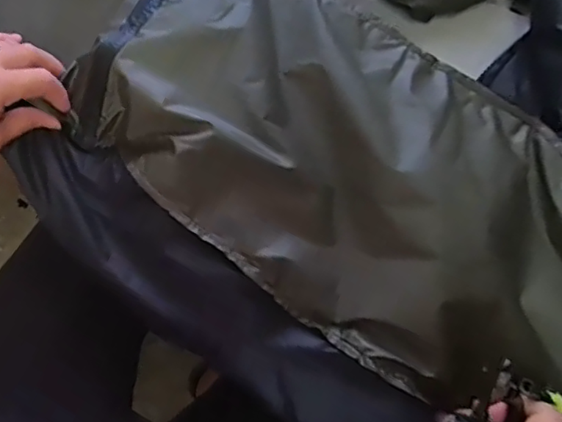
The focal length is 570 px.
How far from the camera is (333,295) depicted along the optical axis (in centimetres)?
43.9

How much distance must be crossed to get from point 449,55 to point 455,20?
0.121ft

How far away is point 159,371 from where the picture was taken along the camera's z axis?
1.847 feet

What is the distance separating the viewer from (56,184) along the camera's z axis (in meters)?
0.429

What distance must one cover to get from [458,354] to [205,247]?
0.614 feet

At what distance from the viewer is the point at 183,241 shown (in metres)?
0.422

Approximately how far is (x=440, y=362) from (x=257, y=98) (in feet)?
0.720

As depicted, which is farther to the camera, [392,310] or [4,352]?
[4,352]

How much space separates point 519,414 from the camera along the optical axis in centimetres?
40.9

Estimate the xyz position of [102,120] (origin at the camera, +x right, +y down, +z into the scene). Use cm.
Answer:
(-14.0, -7.0, 42.5)

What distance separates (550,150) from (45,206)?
1.234 ft

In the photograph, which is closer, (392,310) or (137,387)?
(392,310)

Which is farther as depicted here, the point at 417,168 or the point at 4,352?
the point at 4,352

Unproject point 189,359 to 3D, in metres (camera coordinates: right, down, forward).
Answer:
(-0.093, 0.143, 0.572)

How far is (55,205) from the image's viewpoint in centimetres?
43.3

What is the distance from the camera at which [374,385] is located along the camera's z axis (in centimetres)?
46.2

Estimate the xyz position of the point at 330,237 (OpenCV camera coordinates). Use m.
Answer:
(0.033, 0.018, 0.447)

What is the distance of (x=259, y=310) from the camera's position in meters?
0.441

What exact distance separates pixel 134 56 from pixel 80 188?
0.370 ft

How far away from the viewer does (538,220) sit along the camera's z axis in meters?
0.445

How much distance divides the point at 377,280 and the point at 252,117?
14.4cm
